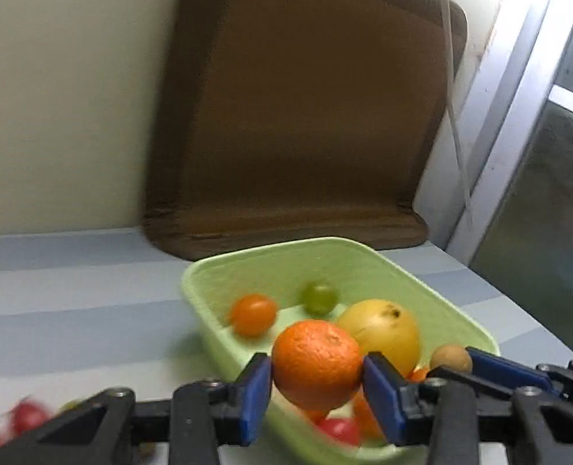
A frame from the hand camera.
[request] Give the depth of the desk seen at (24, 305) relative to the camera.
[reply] around 27.1 centimeters
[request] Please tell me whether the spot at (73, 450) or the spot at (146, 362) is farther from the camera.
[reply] the spot at (146, 362)
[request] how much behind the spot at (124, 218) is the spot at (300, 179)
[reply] around 6.9 centimeters
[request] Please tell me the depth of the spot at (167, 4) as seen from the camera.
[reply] around 32.4 centimeters
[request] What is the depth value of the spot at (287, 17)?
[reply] around 35.9 centimeters
